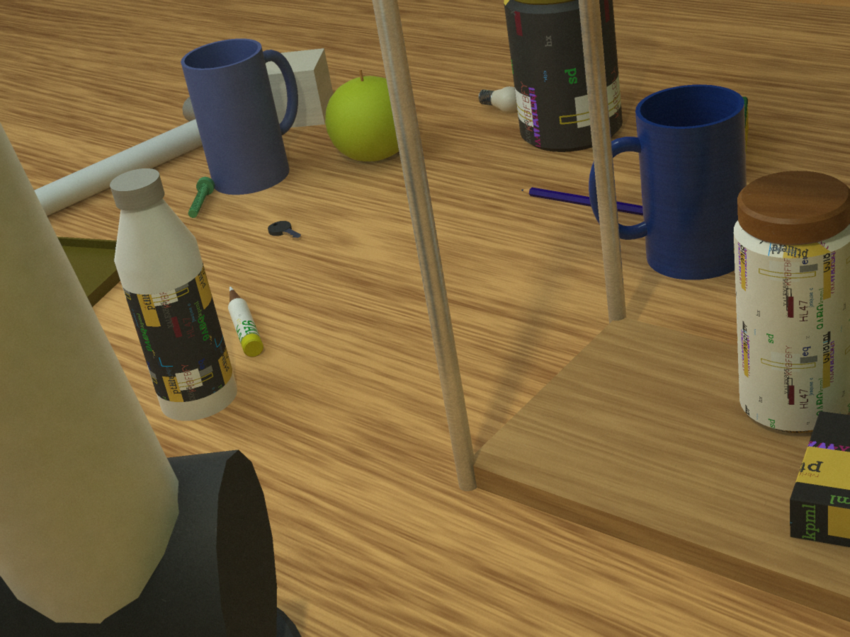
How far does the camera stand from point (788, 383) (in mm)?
706

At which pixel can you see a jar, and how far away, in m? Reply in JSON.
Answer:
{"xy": [793, 299], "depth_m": 0.677}

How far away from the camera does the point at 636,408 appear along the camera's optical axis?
77.0 cm

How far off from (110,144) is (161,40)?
289 millimetres

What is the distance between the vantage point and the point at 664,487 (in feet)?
2.32

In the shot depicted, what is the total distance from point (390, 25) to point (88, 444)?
9.85 inches

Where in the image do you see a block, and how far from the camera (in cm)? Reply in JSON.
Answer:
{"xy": [307, 85], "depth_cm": 122.4}

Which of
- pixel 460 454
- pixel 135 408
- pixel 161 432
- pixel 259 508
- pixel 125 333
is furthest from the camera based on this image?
pixel 125 333

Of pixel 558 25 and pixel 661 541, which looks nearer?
pixel 661 541

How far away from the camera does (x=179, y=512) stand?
21.21 inches

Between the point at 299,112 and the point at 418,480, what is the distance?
0.56 m

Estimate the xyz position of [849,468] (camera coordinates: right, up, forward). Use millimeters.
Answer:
(211, -74, 659)

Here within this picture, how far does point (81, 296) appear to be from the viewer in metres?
0.46

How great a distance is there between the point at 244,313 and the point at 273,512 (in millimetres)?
211

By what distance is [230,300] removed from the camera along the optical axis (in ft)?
3.16

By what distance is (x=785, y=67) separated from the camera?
3.910 ft

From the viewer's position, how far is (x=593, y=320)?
2.905 feet

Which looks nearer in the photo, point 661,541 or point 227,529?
point 227,529

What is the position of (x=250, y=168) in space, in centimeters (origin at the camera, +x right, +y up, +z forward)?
(-14.8, 12.7, 112.7)
